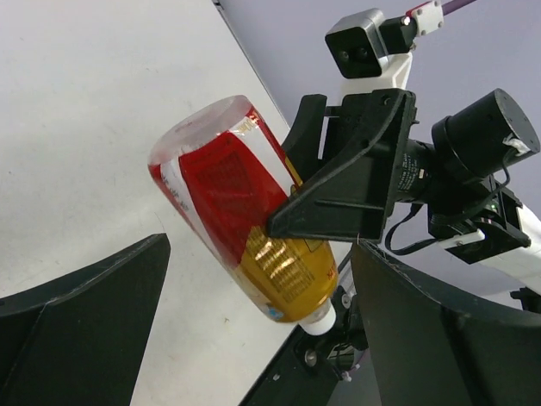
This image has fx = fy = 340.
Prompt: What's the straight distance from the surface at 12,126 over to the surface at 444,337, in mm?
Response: roughly 521 millimeters

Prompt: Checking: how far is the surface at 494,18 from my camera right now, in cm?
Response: roughly 56.3 centimeters

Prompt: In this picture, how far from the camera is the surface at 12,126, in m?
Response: roughly 0.423 meters

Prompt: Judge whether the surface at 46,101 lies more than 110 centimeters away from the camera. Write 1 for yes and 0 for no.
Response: 0

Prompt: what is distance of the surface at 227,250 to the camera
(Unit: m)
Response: roughly 0.195 meters

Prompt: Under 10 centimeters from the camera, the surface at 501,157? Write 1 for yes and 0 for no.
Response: 0

